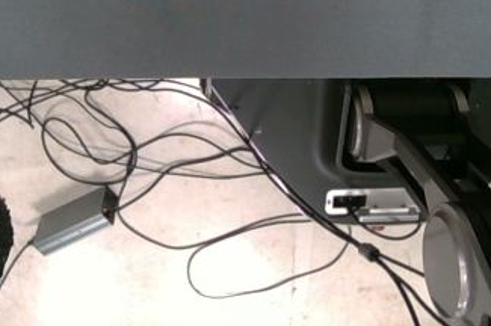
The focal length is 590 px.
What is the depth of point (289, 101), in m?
0.943
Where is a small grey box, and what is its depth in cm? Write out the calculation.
Position in the image: (88, 213)
Edges: (34, 238), (116, 201)
Span in pixels = sqrt((116 - 34)^2 + (238 - 201)^2) = 90 px
Actual span: about 23.2 cm
Distance = focal length * actual span / span in pixels = 590 * 23.2 / 90 = 152.1 cm
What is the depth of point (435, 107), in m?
0.896
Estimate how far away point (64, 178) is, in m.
1.469
